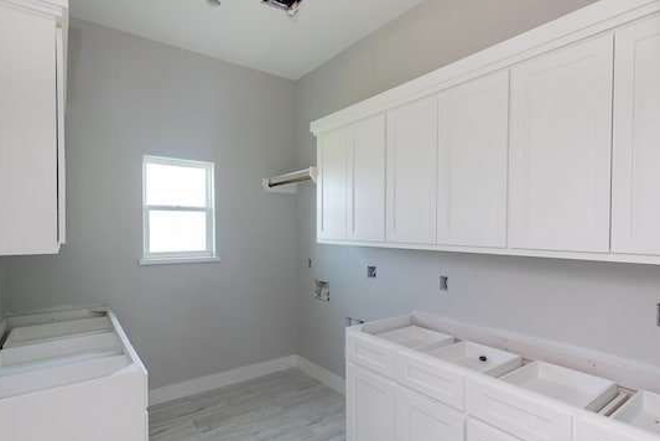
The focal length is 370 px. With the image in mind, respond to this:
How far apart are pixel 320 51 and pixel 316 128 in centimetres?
94

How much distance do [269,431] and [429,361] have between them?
1.63m

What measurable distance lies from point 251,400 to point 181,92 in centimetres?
289

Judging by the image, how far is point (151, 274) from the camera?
3.29 metres

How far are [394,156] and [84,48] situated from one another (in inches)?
104

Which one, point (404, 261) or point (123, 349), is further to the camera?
point (404, 261)

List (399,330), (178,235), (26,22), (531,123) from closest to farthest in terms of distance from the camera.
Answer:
(26,22)
(531,123)
(399,330)
(178,235)

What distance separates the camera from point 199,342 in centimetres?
351

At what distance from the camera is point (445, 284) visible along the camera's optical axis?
101 inches

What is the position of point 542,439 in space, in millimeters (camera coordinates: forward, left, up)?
(1411, -827, -851)

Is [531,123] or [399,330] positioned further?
[399,330]

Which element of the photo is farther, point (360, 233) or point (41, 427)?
point (360, 233)

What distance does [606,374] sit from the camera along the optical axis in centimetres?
176

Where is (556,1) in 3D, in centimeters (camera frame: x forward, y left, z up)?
(207, -123, 119)

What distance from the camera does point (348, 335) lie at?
2.33 m

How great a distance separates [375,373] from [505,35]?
7.12 ft

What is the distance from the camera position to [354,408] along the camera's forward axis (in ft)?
7.43

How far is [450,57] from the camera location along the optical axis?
2.60 metres

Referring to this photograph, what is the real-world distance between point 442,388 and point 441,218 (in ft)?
2.94

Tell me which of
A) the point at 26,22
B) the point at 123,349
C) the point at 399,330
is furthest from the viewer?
the point at 399,330

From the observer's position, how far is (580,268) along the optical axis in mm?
1885

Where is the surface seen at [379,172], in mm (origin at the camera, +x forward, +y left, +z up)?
(2519, -333, 319)

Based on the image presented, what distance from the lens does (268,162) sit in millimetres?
3979
